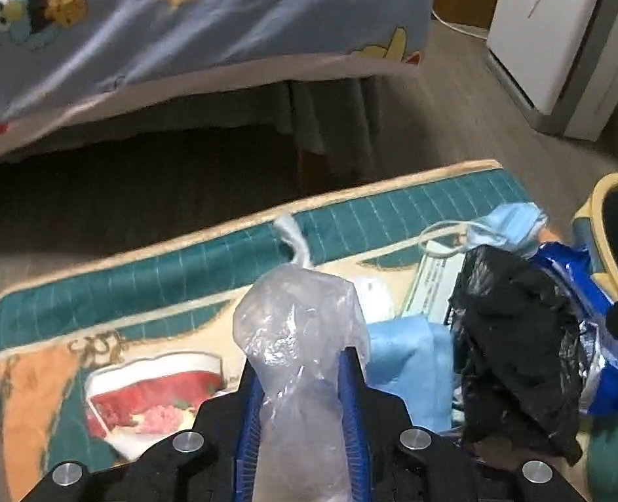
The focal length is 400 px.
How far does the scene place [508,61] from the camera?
91.6 centimetres

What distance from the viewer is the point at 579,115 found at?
791 millimetres

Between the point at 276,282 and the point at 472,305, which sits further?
the point at 472,305

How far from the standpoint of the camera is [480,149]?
0.781 metres

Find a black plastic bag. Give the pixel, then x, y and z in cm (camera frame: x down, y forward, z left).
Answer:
(512,348), at (5.9, 22.0, -12.5)

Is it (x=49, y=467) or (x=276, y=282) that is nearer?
(x=276, y=282)

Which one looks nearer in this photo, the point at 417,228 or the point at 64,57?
the point at 417,228

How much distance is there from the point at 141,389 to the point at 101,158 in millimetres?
640

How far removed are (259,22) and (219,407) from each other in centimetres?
38.9

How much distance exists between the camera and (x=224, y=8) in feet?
1.180

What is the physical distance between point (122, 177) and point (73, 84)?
299 mm

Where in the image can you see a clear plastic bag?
(301, 389)

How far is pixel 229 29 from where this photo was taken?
37.1 centimetres

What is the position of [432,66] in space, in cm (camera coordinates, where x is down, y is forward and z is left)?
(-50.6, 98.7, -33.7)

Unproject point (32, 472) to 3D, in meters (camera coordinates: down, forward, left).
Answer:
(0.154, 0.203, 0.196)

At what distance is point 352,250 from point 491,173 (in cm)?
18.1

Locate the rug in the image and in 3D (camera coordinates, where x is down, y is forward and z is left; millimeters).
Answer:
[185,263], at (9, 298, 94)

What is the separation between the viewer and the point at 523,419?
0.652 ft

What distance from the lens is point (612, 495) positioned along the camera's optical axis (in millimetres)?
199

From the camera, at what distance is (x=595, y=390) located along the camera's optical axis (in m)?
0.216
